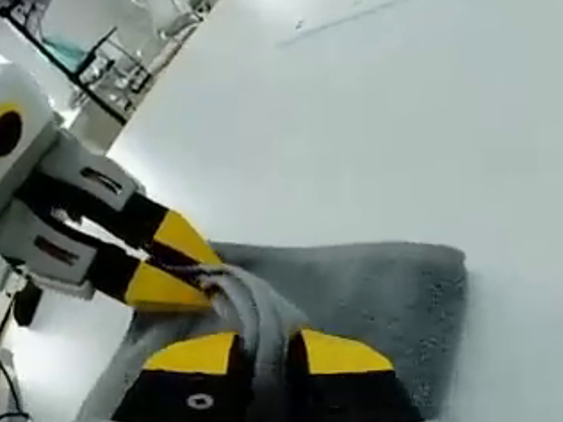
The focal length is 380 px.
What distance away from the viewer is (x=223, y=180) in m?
0.35

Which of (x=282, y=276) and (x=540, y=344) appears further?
(x=282, y=276)

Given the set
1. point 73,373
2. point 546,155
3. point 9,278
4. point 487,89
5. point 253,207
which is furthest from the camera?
point 9,278

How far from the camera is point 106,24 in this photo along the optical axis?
4072 millimetres

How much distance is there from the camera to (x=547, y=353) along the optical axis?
11.6cm

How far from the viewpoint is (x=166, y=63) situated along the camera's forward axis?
2.87 m

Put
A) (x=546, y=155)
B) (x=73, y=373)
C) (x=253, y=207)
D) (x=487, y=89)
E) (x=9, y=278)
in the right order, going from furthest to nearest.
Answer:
(x=9, y=278)
(x=73, y=373)
(x=253, y=207)
(x=487, y=89)
(x=546, y=155)

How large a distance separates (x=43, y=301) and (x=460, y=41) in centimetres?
67.4

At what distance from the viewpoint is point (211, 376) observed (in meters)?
0.09

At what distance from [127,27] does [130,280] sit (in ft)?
16.80

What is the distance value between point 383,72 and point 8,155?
0.867 feet

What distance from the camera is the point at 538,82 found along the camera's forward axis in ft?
0.57

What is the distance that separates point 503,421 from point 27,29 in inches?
90.38

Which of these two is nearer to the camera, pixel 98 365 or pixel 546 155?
pixel 546 155

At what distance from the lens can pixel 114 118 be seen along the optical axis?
1.85 metres

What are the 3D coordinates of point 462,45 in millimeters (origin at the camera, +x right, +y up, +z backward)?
(133, 115, -231)

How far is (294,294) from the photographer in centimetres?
20.4

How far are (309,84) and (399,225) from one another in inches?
7.68

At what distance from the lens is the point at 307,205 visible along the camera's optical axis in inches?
10.11

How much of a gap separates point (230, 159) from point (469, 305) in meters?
0.27

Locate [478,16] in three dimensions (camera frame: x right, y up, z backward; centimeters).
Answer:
(15.4, 14.2, -23.2)

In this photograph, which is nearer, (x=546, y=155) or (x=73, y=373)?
(x=546, y=155)

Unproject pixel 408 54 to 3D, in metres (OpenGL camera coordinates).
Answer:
(0.102, 0.120, -0.267)
